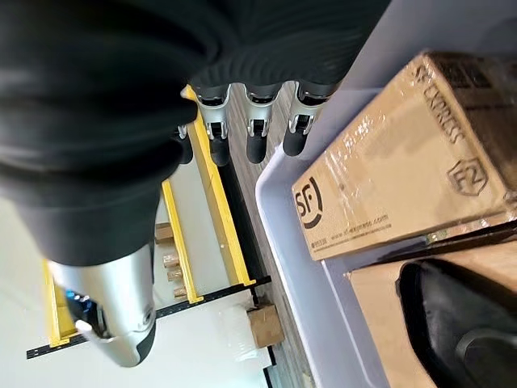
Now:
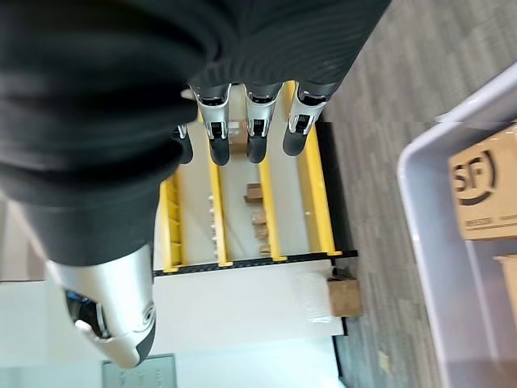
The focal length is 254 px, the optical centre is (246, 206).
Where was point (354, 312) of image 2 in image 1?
[276, 339]
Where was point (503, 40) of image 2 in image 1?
hidden
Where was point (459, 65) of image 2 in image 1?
hidden
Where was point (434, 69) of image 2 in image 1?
hidden
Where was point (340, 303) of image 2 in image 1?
[262, 333]
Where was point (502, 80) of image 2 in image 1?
hidden
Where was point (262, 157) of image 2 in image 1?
on the gripper
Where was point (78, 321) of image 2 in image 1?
on the gripper
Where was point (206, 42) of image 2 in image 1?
on the gripper
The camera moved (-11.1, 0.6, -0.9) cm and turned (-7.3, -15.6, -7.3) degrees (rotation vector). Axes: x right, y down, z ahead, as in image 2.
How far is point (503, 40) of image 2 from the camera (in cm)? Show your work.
Same point in image 1: hidden, so can't triangulate
Depth by eye ≈ 56.6 cm
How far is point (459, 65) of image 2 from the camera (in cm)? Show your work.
Same point in image 1: hidden, so can't triangulate
Depth by eye ≈ 68.4 cm
